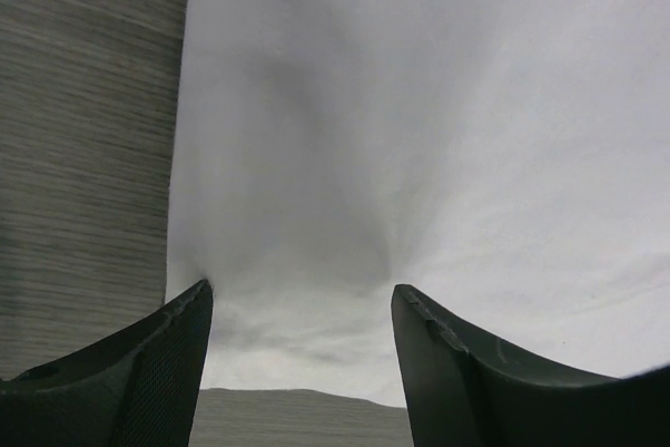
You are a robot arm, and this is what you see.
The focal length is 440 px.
To grasp the white cloth at pixel (x=451, y=133), the jaws have to slide right.
The camera is separated from the white cloth at pixel (x=451, y=133) by 133 mm.
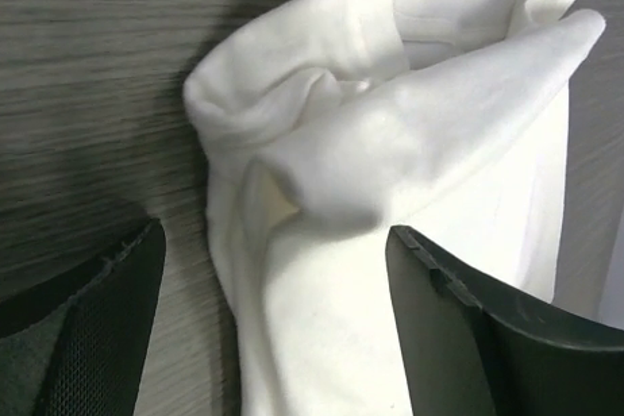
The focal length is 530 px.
To grasp the white cloth at pixel (x=397, y=96), the jaws have to slide right.
The camera is separated from the white cloth at pixel (x=397, y=96) by 167 mm.
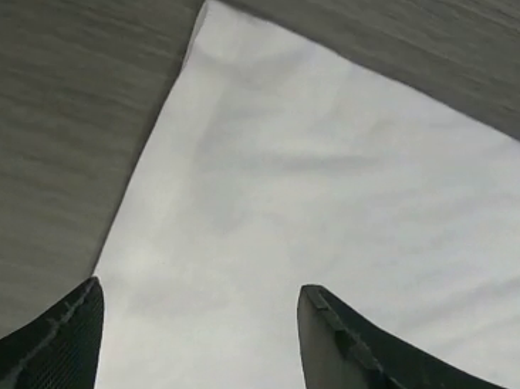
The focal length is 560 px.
To grasp the white cloth at pixel (x=293, y=166), the jaws have to slide right.
The camera is separated from the white cloth at pixel (x=293, y=166) by 265 mm.
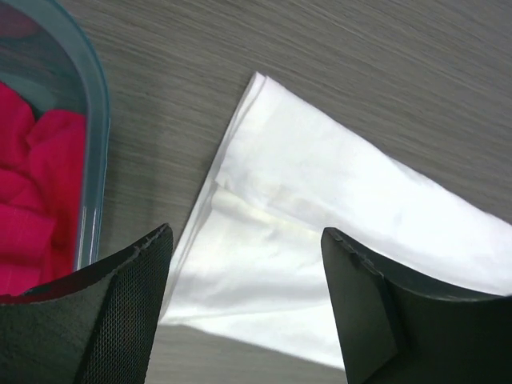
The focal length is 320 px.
To grasp the white cloth at pixel (x=292, y=174), the jaws have to slide right.
The camera is separated from the grey-blue plastic tub at pixel (x=50, y=64) by 205 mm.
